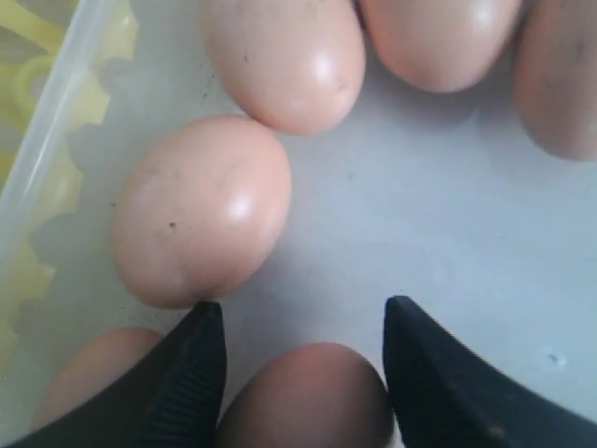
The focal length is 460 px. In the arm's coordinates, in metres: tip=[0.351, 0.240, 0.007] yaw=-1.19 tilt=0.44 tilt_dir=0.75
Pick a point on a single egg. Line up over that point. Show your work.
Single egg: at (308, 397)
Going straight down, the gripper lands at: (303, 335)
Gap right in the image: about 0.005 m
Gap up in the image: about -0.007 m
Image right, in the arm's axes = (cos(yaw), sin(yaw)) = (cos(-1.19), sin(-1.19)) = (0.372, -0.928)
Image up, in the arm's axes = (-sin(yaw), cos(yaw)) = (0.928, 0.372)
Move = gap right * image right + gap up * image up = 0.005 * (0.372, -0.928) + (-0.007) * (0.928, 0.372) = (-0.005, -0.007) m
Goal = tip + move = (0.351, 0.240) + (-0.005, -0.007) = (0.346, 0.233) m
Length of the move = sqrt((-0.005)^2 + (-0.007)^2) = 0.009 m
Lined up already (within 0.02 m)? 0.009 < 0.02, so yes
